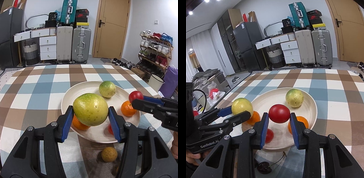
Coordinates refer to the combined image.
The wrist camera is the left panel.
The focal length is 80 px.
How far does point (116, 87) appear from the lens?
32.5cm

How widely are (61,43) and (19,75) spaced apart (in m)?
1.603

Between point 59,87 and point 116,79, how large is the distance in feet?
0.952

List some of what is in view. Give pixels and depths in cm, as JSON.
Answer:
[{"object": "orange mandarin", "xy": [78, 125], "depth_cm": 17.9}, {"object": "small speckled yellow fruit", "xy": [109, 154], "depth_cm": 12.8}, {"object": "white plate", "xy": [68, 95], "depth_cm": 26.2}, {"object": "large yellow-green fruit", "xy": [90, 109], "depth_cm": 10.3}]

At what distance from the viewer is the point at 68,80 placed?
1.246 ft

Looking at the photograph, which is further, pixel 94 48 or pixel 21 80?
pixel 94 48

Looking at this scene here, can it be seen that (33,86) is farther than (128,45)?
No

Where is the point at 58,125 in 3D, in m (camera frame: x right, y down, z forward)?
(-0.030, 0.037, 0.074)

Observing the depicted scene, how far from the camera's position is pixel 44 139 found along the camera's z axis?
0.176 ft

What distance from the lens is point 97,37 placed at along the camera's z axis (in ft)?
7.555

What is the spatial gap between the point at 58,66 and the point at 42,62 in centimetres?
185.8

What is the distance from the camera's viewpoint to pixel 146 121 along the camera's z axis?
0.756 ft

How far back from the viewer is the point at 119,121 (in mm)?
81

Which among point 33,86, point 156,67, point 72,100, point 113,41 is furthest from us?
point 113,41

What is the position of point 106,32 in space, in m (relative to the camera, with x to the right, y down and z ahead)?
(0.562, -1.807, 2.249)

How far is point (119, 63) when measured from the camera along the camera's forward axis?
2.229 m

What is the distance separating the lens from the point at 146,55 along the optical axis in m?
1.540

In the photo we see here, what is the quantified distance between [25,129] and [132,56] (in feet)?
9.714
